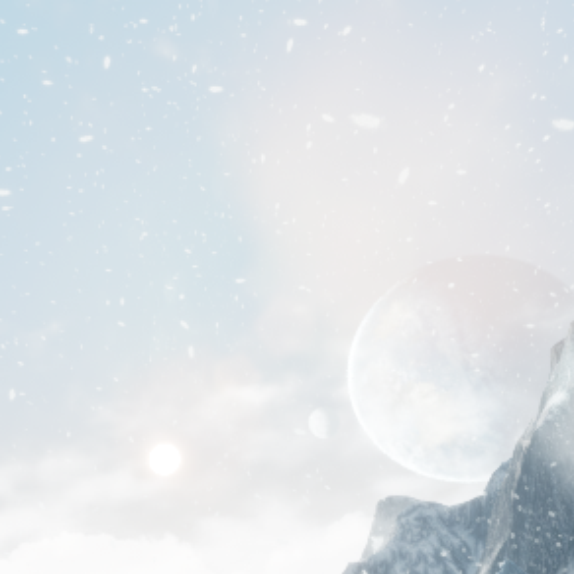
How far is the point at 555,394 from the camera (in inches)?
2613

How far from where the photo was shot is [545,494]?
5392 centimetres

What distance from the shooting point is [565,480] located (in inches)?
2127

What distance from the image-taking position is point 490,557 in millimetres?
54518
